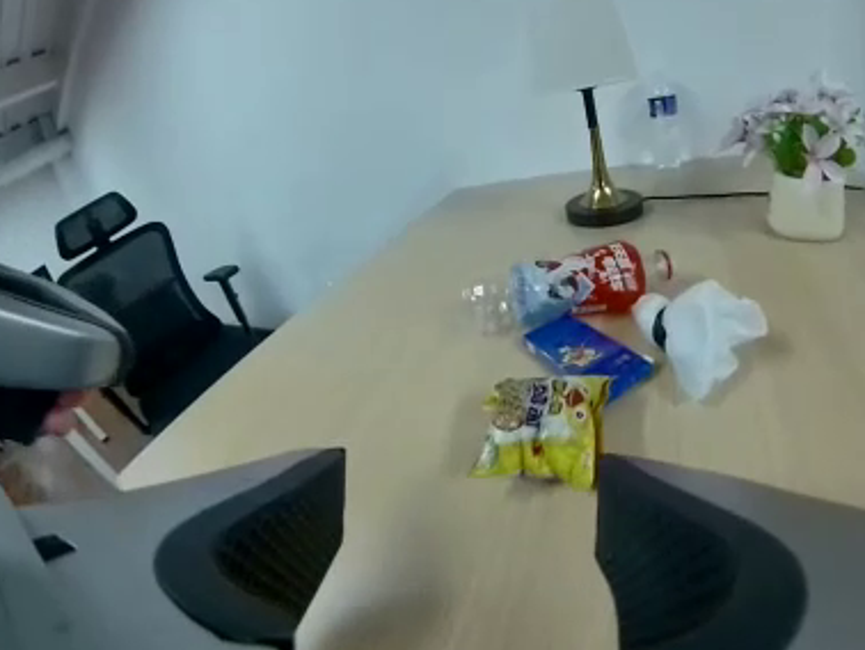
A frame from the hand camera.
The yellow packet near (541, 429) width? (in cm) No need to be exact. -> About 7 cm.
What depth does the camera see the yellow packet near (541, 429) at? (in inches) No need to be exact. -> It's about 8 in away.
